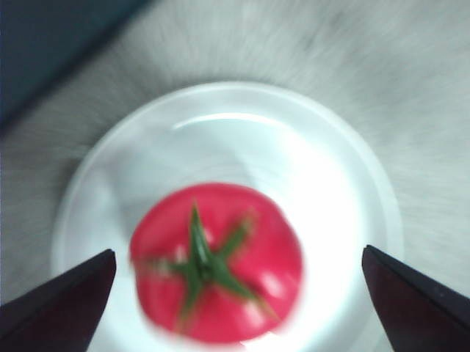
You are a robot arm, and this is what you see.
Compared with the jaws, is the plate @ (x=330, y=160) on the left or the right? right
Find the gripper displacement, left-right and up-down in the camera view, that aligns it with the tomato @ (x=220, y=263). left by 0.4in, down by 0.4in
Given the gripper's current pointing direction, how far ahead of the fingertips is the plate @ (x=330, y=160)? 3.3in
